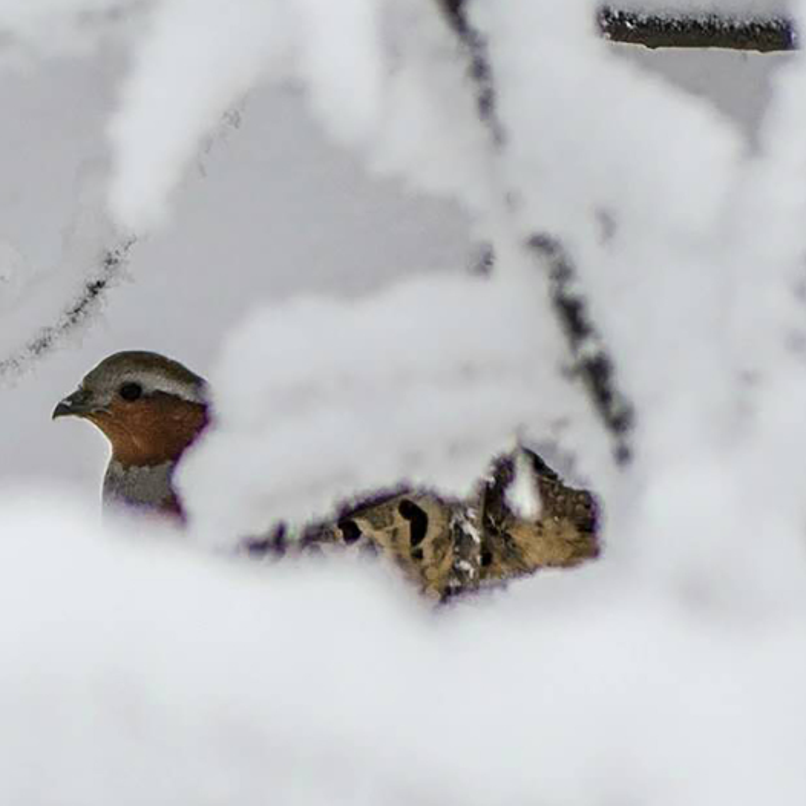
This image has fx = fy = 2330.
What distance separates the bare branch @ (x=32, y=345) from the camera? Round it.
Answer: 71 cm
